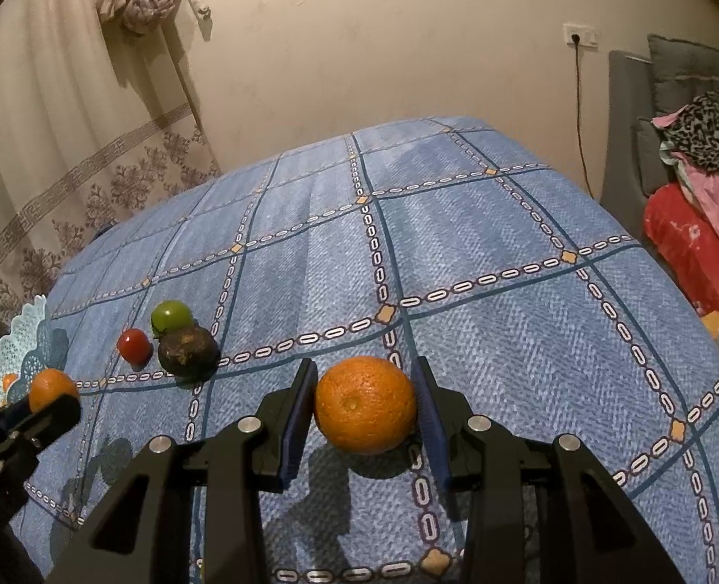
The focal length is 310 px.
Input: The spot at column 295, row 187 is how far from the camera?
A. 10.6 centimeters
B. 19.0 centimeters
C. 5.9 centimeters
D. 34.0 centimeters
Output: D
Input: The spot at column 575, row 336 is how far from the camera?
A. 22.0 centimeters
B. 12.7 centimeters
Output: B
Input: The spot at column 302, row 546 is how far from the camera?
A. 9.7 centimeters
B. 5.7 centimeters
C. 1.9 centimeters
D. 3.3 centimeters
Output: A
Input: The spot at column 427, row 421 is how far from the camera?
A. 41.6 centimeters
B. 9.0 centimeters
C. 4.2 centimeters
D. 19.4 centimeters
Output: B
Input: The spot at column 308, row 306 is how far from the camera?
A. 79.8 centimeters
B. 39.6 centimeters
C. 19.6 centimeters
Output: C
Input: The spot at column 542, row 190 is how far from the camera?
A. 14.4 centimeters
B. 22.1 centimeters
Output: B
